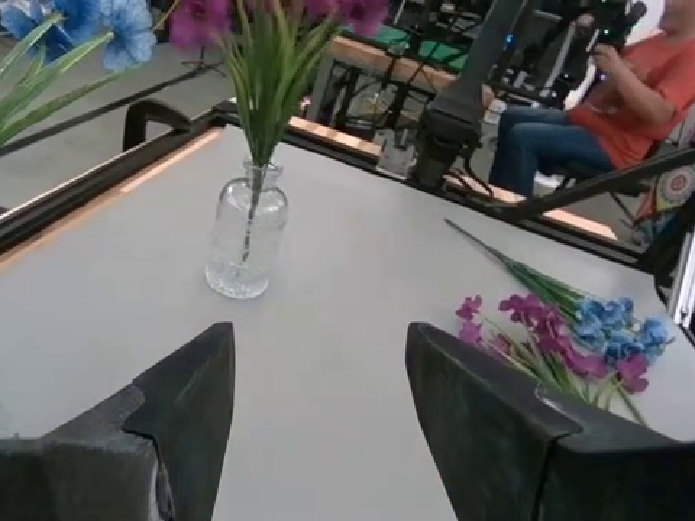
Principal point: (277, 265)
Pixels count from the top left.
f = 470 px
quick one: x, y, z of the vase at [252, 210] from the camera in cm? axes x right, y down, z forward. (-2.2, -4.7, 40.6)
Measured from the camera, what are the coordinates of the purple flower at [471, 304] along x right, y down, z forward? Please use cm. (21.0, 4.3, 51.0)
